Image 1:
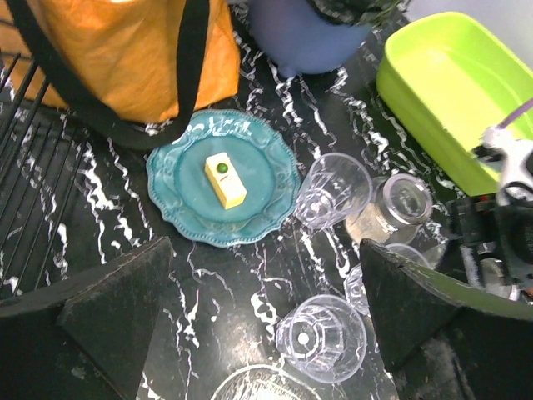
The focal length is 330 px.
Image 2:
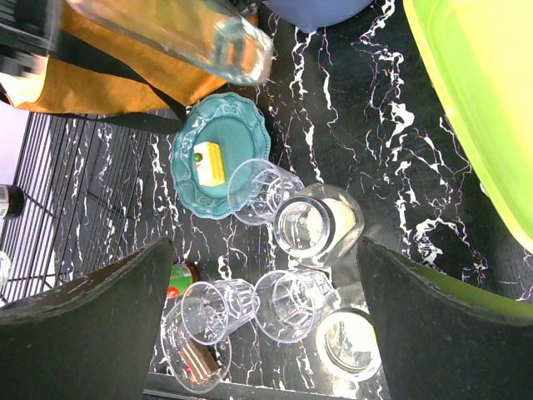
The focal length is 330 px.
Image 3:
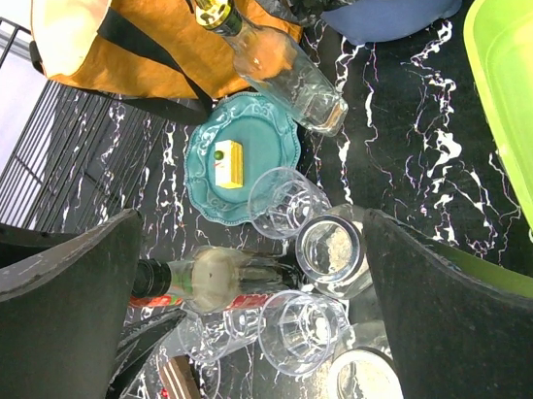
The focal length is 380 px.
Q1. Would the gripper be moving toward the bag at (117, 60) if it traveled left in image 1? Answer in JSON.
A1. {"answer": true}

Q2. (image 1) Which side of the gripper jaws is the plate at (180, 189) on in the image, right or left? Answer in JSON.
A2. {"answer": "left"}

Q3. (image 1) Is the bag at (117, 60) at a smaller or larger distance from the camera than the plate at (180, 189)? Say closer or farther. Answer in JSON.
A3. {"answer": "closer"}

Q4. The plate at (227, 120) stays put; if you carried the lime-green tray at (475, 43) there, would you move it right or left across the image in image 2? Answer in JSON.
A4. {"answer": "left"}

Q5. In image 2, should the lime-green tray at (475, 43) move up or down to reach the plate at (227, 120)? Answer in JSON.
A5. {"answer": "down"}

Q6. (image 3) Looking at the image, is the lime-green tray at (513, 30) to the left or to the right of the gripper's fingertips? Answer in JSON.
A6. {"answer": "right"}

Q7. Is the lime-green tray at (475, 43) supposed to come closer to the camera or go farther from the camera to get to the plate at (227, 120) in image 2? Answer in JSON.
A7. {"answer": "farther"}

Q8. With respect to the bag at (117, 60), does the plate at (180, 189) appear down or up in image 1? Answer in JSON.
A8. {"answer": "down"}

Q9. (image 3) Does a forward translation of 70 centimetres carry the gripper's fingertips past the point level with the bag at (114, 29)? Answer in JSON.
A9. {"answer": true}

